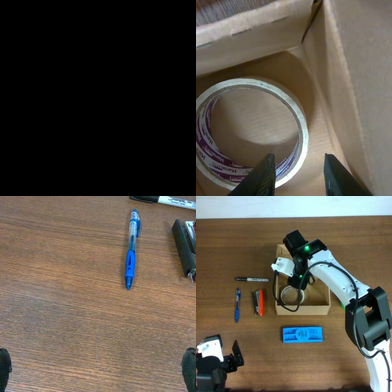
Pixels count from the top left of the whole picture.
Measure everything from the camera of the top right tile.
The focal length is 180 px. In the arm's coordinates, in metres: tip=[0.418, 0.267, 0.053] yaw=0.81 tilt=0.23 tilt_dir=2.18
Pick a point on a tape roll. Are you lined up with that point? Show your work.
Tape roll: at (196, 130)
Where the gripper would land: (298, 137)
Offset right in the image ≈ -0.077 m
Offset up in the image ≈ 0.001 m
Image right, in the arm's axes = (cos(yaw), sin(yaw)) = (cos(0.81), sin(0.81)) = (0.689, 0.724)
Image up, in the arm's axes = (-sin(yaw), cos(yaw)) = (-0.724, 0.689)
Move = offset right × image right + offset up × image up = -0.077 × (0.689, 0.724) + 0.001 × (-0.724, 0.689) = (-0.054, -0.055) m
New position = tip + move = (0.418, 0.267) + (-0.054, -0.055) = (0.364, 0.212) m
Distance to move = √((-0.054)² + (-0.055)²) = 0.077 m
Lined up (within 0.02 m)? 0.077 ≥ 0.02, so no
